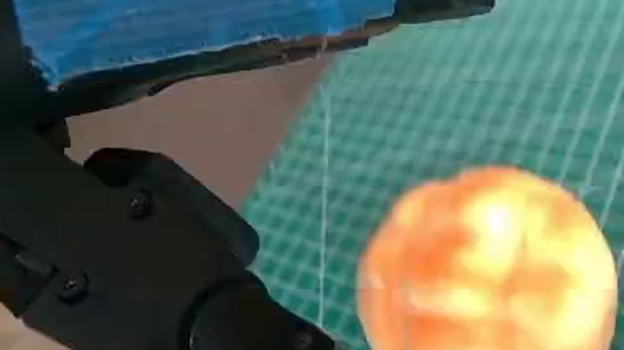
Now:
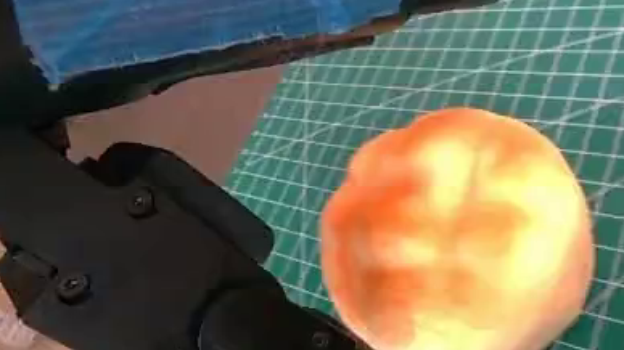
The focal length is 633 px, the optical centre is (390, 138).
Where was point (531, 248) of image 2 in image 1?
[575, 308]
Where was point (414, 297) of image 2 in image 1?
[460, 346]
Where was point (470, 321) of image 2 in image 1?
out of view
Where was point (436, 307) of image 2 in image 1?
out of view
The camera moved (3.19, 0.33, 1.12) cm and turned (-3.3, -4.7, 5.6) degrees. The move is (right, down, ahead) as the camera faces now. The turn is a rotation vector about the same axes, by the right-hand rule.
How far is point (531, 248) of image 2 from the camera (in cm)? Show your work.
Same point in image 1: (575, 308)
Lens distortion: small
With the camera's turn undone = (575, 308) rotated by (3.3, 4.7, -5.6) degrees = (644, 252)
Shift in x = 644 - 531 = 113 px
Pixels from centre = 644 - 390 = 254 px
Depth = (focal length * move right - pixels from centre * move ahead) / shift = (633 * 3.19 - 254 * 1.12) / 113 = (2019.27 - 284.48) / 113 = 1734.79 / 113 = 15.4 cm
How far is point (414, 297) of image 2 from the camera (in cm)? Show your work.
Same point in image 1: (460, 346)
Lens distortion: small
With the camera's turn undone = (460, 346) rotated by (3.3, 4.7, -5.6) degrees = (530, 299)
Shift in x = 530 - 414 = 116 px
Pixels from centre = 530 - 390 = 140 px
Depth = (focal length * move right - pixels from centre * move ahead) / shift = (633 * 3.19 - 140 * 1.12) / 116 = (2019.27 - 156.8) / 116 = 1862.47 / 116 = 16.1 cm
